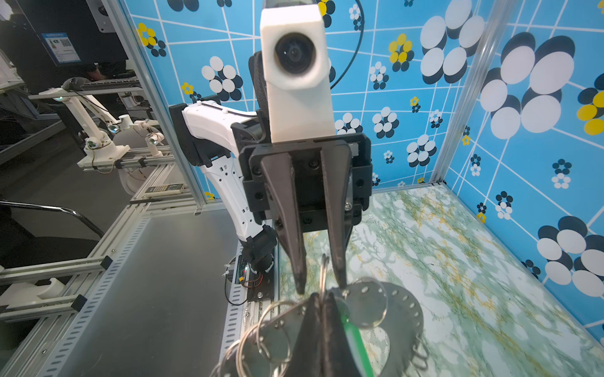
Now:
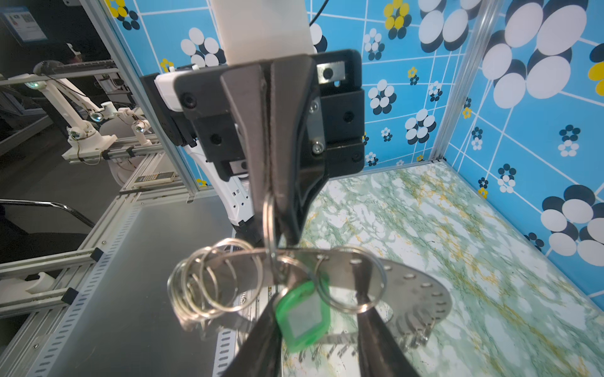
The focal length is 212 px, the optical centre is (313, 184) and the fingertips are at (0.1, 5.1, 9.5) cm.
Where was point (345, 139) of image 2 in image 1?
[359, 198]
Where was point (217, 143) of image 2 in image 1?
[259, 198]
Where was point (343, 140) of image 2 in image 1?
[358, 198]
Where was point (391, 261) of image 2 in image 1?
[393, 285]
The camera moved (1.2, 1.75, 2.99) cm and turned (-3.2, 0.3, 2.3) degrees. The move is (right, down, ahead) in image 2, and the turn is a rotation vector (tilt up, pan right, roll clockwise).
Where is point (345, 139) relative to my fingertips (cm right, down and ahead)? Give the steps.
Same point in image 1: (359, 198)
Lens distortion: small, but non-square pixels can throw off triangulation
Depth ≈ 13.5 cm
Right of the camera ≈ 2.0 cm
Down from the camera ≈ -2.7 cm
Offset = (right, down, depth) - fingertips = (2.0, -2.7, 13.5) - (0.1, 5.1, 9.5) = (1.9, -7.8, 4.0) cm
Between the fingers? no
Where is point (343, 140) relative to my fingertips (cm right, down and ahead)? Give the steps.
Same point in image 1: (358, 198)
Lens distortion: small, but non-square pixels can throw off triangulation
Depth ≈ 13.4 cm
Right of the camera ≈ 1.9 cm
Down from the camera ≈ -2.6 cm
Offset = (right, down, depth) - fingertips = (1.9, -2.6, 13.4) - (0.1, 5.1, 9.5) = (1.8, -7.7, 3.9) cm
Between the fingers? no
